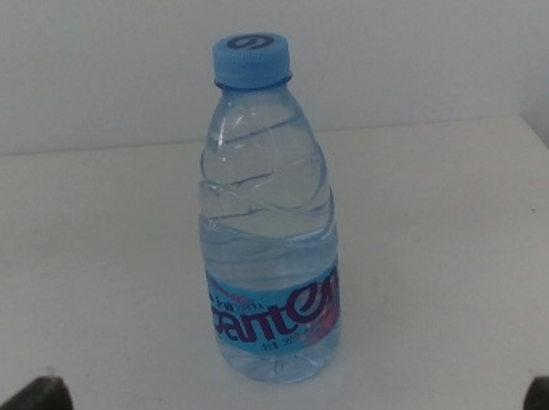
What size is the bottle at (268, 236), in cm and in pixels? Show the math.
True size ≈ 16.6 cm
Opposite edges: (246, 34), (284, 381)
Size in the image = √((284 − 246)² + (381 − 34)²) = 349 px
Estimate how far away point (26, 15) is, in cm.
58.3
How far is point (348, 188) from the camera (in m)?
0.543
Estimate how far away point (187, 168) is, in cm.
59.5
